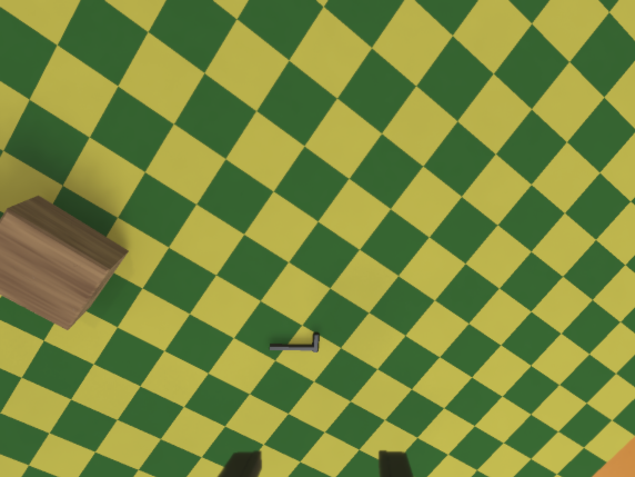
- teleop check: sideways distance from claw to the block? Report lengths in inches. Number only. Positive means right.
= -5.9
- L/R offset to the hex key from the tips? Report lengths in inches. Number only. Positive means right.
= -1.2
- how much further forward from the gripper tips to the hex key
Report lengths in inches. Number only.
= 7.5
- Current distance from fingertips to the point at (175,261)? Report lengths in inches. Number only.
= 7.9
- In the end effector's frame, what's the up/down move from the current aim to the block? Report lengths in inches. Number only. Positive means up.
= 1.9
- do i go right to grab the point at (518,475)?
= yes
